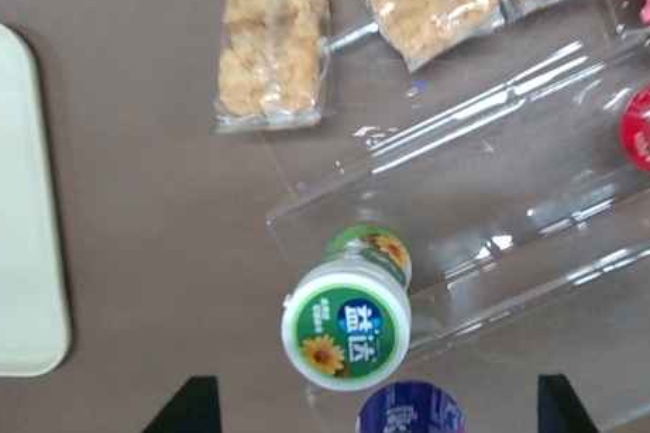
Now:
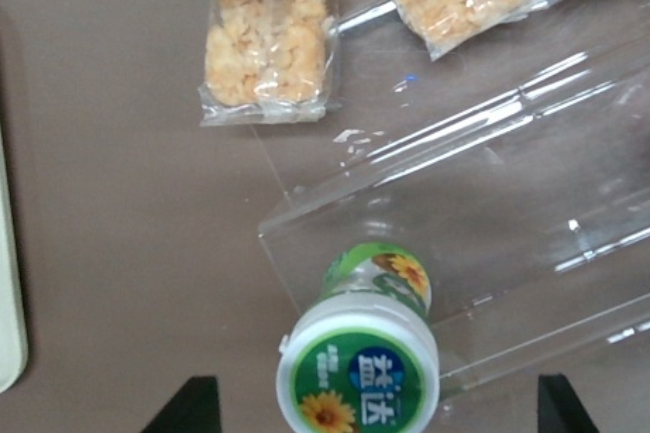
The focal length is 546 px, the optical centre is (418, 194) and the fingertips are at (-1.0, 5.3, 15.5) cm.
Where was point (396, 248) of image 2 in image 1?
[381, 230]
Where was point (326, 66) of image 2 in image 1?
[320, 80]
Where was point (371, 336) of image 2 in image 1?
[354, 290]
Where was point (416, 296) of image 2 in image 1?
[395, 266]
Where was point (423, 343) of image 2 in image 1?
[396, 297]
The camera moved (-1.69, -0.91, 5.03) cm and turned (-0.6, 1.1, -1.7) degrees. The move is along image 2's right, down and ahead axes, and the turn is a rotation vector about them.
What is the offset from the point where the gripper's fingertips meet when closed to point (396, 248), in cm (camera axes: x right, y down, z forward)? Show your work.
Match in image 1: (381, 230)
Lens distortion: small
Without the rotation = (381, 230) rotated by (0.6, -1.1, 1.7) degrees = (370, 223)
Disparity in x = 370 - 396 = -26 px
Pixels from centre = 370 - 418 = -48 px
Depth = (focal length × move right - pixels from centre × move ahead) / disparity = (546 × (-1.69) - (-48) × 5.03) / (-26) = (-922.74 - (-241.44)) / (-26) = -681.3 / (-26) = 26.2 cm
Right of the camera = (x - centre x) × depth / focal length = (396 - 418) × 26.2 / 546 = -1.1 cm
Down from the camera = (y - centre y) × depth / focal length = (248 - 194) × 26.2 / 546 = 2.6 cm
Offset = (right, down, depth) - fingertips = (-1.1, 2.6, 26.2) - (-1.0, 5.3, 15.5) = (-0.1, -2.7, 10.7) cm
Between the fingers? no
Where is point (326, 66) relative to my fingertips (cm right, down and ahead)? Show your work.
Match in image 1: (320, 80)
Lens distortion: small
Without the rotation = (320, 80) rotated by (0.6, -1.1, 1.7) degrees = (312, 71)
Disparity in x = 312 - 326 = -14 px
Pixels from centre = 312 - 418 = -106 px
Depth = (focal length × move right - pixels from centre × move ahead) / disparity = (546 × (-1.69) - (-106) × 5.03) / (-14) = (-922.74 - (-533.18)) / (-14) = -389.56 / (-14) = 27.8 cm
Right of the camera = (x - centre x) × depth / focal length = (326 - 418) × 27.8 / 546 = -4.7 cm
Down from the camera = (y - centre y) × depth / focal length = (66 - 194) × 27.8 / 546 = -6.5 cm
Offset = (right, down, depth) - fingertips = (-4.7, -6.5, 27.8) - (-1.0, 5.3, 15.5) = (-3.7, -11.8, 12.3) cm
Between the fingers? no
